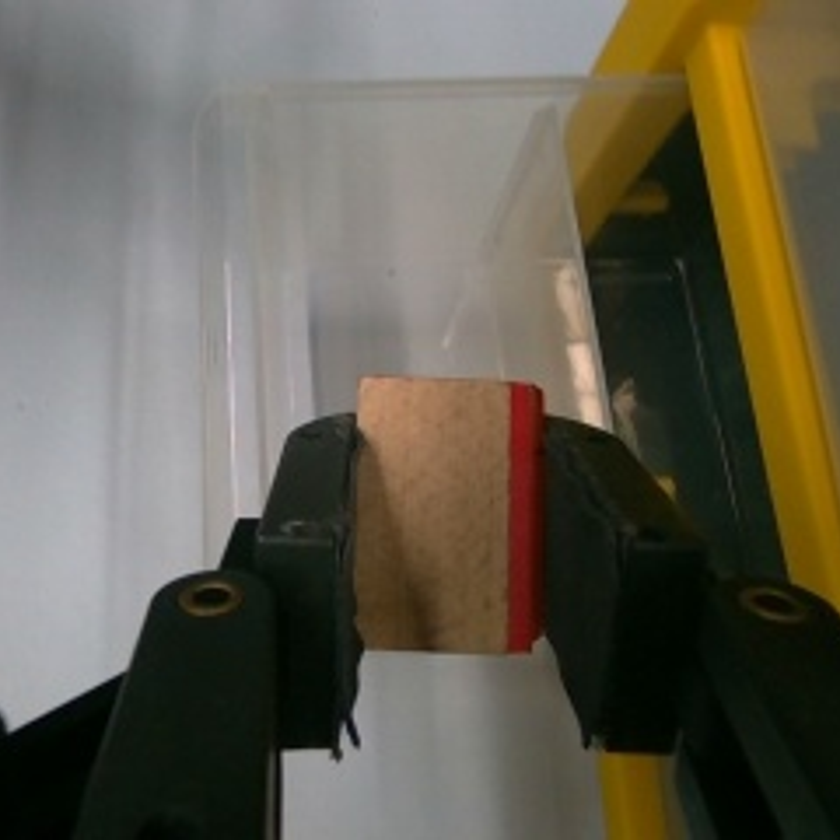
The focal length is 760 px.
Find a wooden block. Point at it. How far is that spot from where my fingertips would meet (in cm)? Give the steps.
Where the fingertips would meet: pixel (430, 464), depth ≈ 11.2 cm
Wooden block: pixel (449, 428), depth ≈ 8.2 cm
Forward = object depth − fingertip depth = 8.2 − 11.2 = -3.0 cm
Right of the fingertips ≈ 0.0 cm
Down from the fingertips ≈ -0.6 cm
Total distance = √(forward² + right² + down²) = √((-3.0)² + 0.0² + (-0.6)²) = 3.1 cm
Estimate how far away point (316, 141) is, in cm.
17.7
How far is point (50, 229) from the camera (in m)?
0.259
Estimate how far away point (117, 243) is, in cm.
26.0
